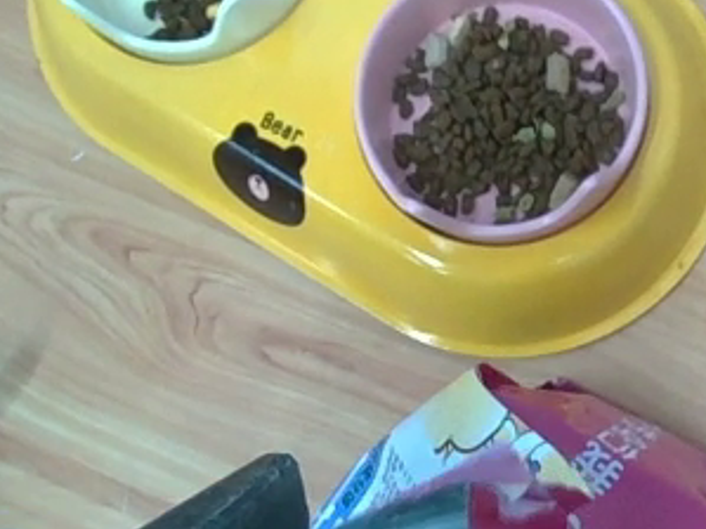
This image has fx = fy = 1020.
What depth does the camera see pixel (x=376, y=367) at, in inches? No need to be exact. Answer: I'd estimate 19 in.
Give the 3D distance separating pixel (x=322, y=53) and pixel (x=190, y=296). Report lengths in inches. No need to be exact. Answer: ~5 in
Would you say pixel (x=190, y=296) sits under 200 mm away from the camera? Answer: no
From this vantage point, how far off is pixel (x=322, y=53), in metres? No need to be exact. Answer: 0.48 m, roughly.
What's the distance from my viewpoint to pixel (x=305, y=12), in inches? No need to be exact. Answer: Close to 19 in.
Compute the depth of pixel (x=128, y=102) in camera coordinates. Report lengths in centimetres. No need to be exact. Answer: Around 51 cm.
